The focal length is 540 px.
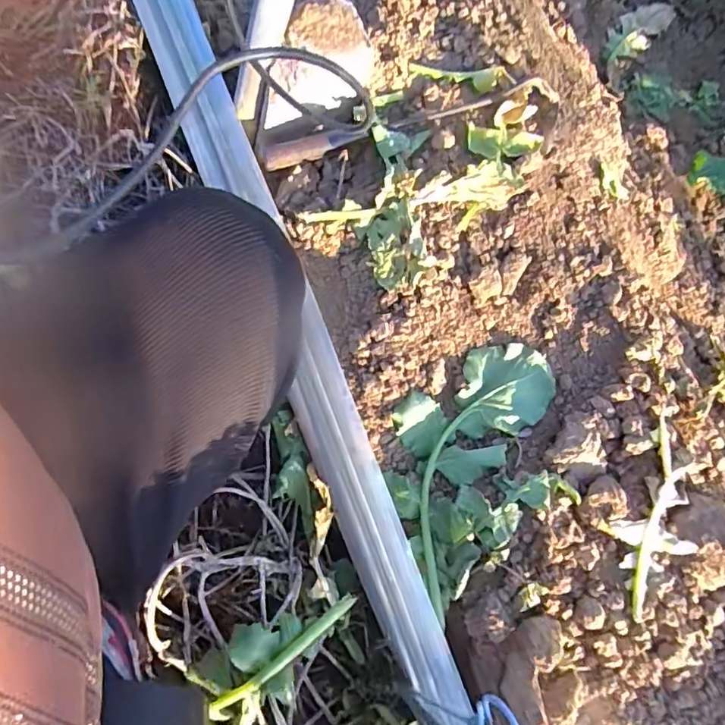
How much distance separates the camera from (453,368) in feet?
1.697

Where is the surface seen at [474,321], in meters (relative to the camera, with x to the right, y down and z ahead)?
(0.108, -0.039, 0.521)

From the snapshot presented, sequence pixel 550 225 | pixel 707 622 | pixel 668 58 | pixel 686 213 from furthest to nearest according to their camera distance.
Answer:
pixel 668 58 > pixel 686 213 > pixel 550 225 > pixel 707 622

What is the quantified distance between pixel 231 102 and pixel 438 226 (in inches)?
9.47

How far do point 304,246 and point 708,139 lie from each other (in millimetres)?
638

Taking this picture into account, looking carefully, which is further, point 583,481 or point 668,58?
point 668,58

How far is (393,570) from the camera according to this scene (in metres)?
0.447

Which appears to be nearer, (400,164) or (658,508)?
(658,508)

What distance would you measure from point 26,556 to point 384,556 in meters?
0.312

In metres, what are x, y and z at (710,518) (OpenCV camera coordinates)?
(0.293, 0.131, 0.455)

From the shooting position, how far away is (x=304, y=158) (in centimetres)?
53.8

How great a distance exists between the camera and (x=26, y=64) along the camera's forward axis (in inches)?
26.38

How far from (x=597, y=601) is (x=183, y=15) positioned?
2.621 ft

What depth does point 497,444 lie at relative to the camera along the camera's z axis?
50.0 cm

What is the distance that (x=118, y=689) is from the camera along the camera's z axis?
0.933 feet

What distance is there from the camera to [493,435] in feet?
1.657

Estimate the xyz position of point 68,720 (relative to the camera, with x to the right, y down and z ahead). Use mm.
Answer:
(-105, 128, 194)

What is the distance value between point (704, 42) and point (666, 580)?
2.828 ft

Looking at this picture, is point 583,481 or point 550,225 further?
point 550,225

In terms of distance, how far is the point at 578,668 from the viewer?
448 millimetres

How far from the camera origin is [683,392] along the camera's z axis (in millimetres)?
517

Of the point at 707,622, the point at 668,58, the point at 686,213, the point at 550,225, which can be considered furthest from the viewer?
the point at 668,58

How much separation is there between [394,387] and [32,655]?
0.351 meters
